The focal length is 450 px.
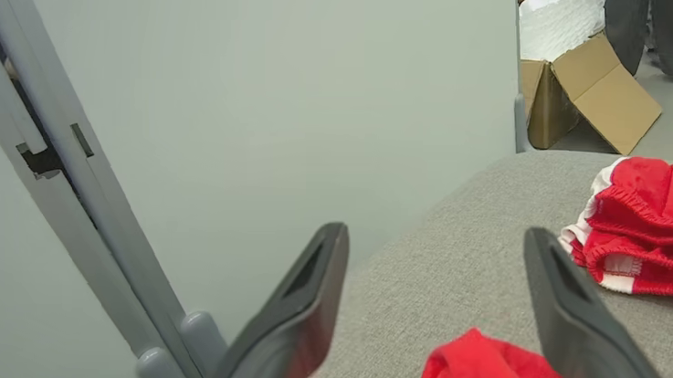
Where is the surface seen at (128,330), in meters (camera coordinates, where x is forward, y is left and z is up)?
(0.544, 0.232, -0.162)

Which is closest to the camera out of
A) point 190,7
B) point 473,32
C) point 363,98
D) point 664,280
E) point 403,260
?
point 664,280

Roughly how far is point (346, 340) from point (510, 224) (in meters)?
0.168

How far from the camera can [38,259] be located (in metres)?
0.472

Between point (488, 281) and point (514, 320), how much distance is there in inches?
1.62

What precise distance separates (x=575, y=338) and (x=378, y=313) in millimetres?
221

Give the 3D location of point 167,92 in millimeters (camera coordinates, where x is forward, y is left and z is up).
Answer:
(534, 179, 103)

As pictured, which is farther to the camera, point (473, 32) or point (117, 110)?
point (473, 32)

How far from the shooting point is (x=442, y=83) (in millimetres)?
859

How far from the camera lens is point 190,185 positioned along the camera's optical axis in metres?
0.569

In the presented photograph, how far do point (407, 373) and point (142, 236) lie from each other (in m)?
0.395

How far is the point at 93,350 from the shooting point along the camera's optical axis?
518 millimetres

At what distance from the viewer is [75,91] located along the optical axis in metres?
0.475

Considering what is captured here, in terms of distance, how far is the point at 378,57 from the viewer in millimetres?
732

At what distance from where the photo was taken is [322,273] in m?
0.095

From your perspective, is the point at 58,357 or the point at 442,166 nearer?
the point at 58,357

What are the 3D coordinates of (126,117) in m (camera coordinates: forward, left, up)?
(0.511, 0.212, 0.072)

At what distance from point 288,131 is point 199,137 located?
12.4 centimetres

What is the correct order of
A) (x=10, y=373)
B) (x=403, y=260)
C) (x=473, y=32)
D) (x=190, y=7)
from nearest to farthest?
(x=403, y=260) → (x=10, y=373) → (x=190, y=7) → (x=473, y=32)

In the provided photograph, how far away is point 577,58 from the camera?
3.934 ft

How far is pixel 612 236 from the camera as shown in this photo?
0.265 meters

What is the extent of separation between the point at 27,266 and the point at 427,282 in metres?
0.385

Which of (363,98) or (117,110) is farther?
(363,98)
